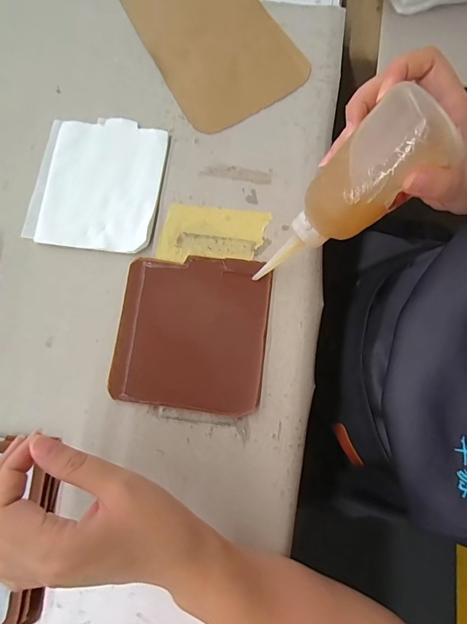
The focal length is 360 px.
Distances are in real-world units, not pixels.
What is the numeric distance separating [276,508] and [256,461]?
0.128ft

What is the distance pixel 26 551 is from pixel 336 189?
286 millimetres

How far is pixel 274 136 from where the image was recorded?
356 mm

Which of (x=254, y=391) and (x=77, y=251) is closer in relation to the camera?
(x=254, y=391)

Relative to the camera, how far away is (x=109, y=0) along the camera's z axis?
38.3 centimetres

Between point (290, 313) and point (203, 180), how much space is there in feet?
0.503

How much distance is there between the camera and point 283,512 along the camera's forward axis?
0.293 m

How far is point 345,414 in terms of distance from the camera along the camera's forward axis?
39.5cm

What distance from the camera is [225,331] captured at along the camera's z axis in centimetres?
31.6

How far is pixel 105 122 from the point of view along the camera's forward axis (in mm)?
356

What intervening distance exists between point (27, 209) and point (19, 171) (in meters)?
0.042

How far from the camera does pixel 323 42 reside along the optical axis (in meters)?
0.371

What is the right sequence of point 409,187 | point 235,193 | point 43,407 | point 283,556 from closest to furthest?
1. point 409,187
2. point 283,556
3. point 43,407
4. point 235,193

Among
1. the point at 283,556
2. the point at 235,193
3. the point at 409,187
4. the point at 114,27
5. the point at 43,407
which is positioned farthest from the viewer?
the point at 114,27

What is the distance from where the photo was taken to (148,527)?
0.213 m

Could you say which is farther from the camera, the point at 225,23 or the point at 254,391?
the point at 225,23

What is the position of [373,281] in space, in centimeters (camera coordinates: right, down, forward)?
(17.8, -3.8, 45.9)

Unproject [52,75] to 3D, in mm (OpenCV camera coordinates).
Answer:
(-185, -241, 368)

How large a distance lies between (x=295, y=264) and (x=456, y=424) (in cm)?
17.6

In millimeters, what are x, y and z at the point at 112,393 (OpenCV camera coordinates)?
(-105, 70, 312)

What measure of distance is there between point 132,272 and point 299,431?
0.666 ft

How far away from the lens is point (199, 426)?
308mm

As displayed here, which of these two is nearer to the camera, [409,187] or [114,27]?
[409,187]
